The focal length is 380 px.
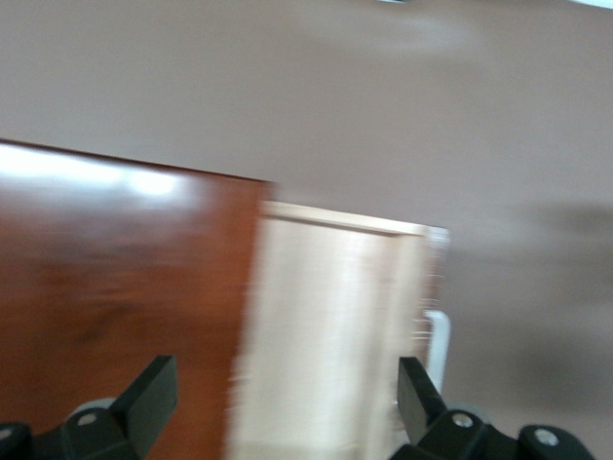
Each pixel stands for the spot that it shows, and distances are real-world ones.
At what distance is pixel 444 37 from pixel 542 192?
0.253 m

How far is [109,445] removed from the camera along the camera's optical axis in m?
0.089

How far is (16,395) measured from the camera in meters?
0.294

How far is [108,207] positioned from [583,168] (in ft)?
1.928

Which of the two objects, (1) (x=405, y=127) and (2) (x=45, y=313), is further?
(1) (x=405, y=127)

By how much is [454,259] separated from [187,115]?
41.3 centimetres

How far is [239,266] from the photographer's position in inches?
11.68

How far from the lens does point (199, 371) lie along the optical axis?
29.6cm

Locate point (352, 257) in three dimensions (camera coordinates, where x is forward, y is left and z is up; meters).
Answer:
(0.393, -0.048, -0.029)

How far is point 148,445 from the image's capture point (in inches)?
4.89

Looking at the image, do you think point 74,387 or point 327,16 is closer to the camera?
point 74,387

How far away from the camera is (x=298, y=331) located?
1.279 feet

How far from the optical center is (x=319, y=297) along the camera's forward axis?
15.42 inches

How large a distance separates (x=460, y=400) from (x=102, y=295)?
0.468m

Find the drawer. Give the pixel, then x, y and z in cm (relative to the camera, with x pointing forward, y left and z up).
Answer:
(327,327), at (39.2, -2.2, -10.2)

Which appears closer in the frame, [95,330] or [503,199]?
[95,330]

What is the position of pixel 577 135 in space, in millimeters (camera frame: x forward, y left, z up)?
(517, -377, 131)

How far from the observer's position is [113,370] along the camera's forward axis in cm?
29.5
